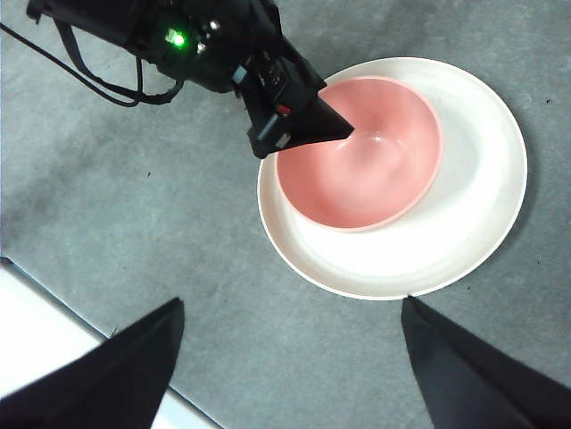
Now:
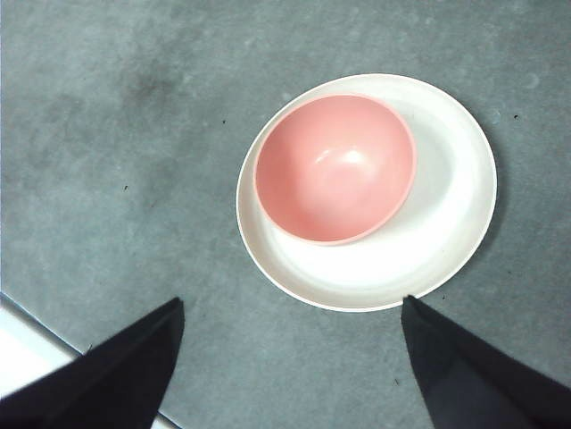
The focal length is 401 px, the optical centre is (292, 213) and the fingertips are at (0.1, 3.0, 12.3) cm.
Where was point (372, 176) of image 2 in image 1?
[397, 162]
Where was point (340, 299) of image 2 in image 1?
[361, 287]
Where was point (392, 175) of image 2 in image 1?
[417, 162]
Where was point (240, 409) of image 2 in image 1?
[261, 394]
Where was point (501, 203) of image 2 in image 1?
[531, 191]
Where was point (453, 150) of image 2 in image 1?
[482, 136]
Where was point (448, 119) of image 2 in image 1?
[477, 104]
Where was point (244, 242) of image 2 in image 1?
[266, 229]
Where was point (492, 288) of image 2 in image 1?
[519, 278]
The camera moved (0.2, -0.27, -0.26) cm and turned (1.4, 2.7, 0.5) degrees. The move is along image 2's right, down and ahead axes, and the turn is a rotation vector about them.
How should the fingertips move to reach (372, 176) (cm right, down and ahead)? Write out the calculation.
In image 1: (397, 162)
Lens distortion: small
Without the rotation = (397, 162) rotated by (-1.4, -2.7, -0.5) degrees = (376, 172)
Parallax in x = 376 − 372 = 4 px, too small to triangulate
Depth ≈ 34.0 cm
Right of the camera = (x − centre x) × depth / focal length = (372 − 292) × 34.0 / 401 = 6.8 cm
Down from the camera = (y − centre y) × depth / focal length = (176 − 213) × 34.0 / 401 = -3.1 cm
Offset = (right, down, depth) − fingertips = (6.8, -3.1, 34.0) − (0.1, 3.0, 12.3) = (6.7, -6.1, 21.7) cm
Between the fingers? no
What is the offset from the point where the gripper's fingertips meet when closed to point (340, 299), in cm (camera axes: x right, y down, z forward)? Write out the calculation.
In image 1: (361, 287)
Lens distortion: small
Without the rotation = (361, 287) rotated by (-1.4, -2.7, -0.5) degrees = (343, 296)
Parallax in x = 343 − 340 = 3 px, too small to triangulate
Depth ≈ 29.9 cm
Right of the camera = (x − centre x) × depth / focal length = (340 − 292) × 29.9 / 401 = 3.6 cm
Down from the camera = (y − centre y) × depth / focal length = (299 − 213) × 29.9 / 401 = 6.4 cm
Offset = (right, down, depth) − fingertips = (3.6, 6.4, 29.9) − (0.1, 3.0, 12.3) = (3.5, 3.4, 17.6) cm
Between the fingers? no
